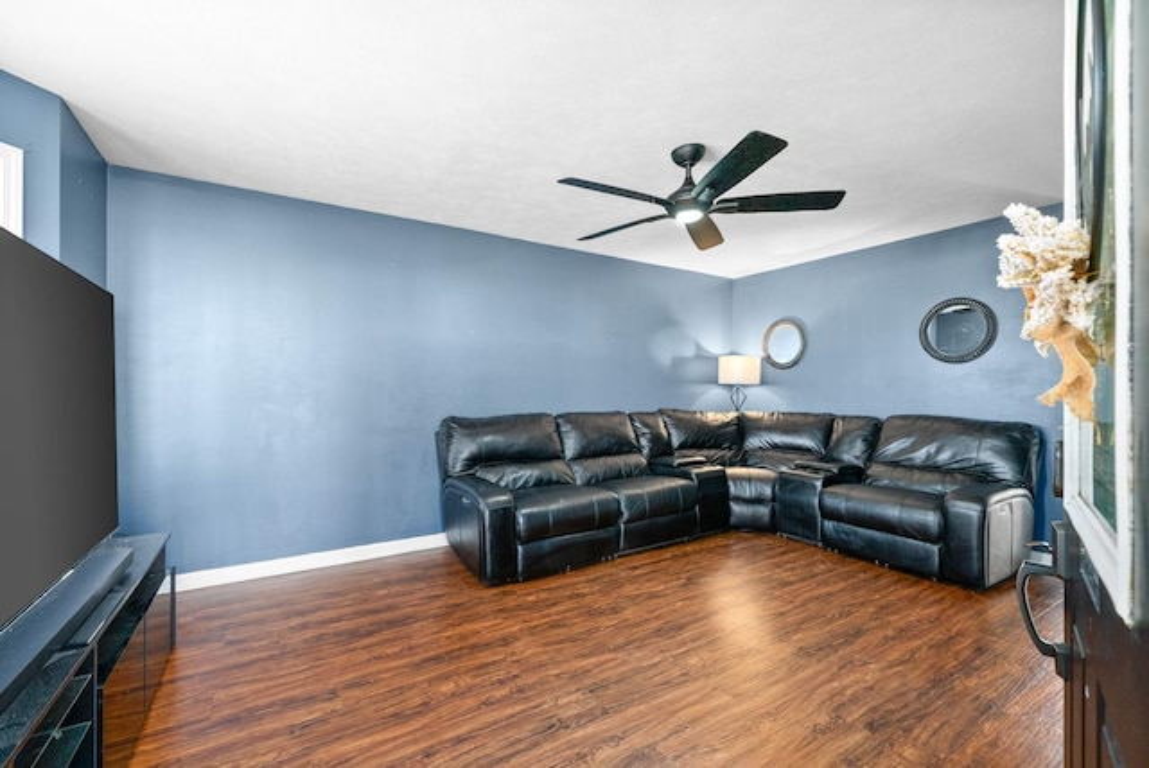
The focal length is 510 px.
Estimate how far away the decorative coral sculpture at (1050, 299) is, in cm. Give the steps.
Endpoints: (1044, 213), (1049, 406)
Physical span ≈ 27.7 cm
Apparent span = √((1049 − 1044)² + (406 − 213)²) = 193 px
Distance from the camera = focal length × physical span ÷ apparent span = 510 × 27.7 ÷ 193 = 73.2 cm
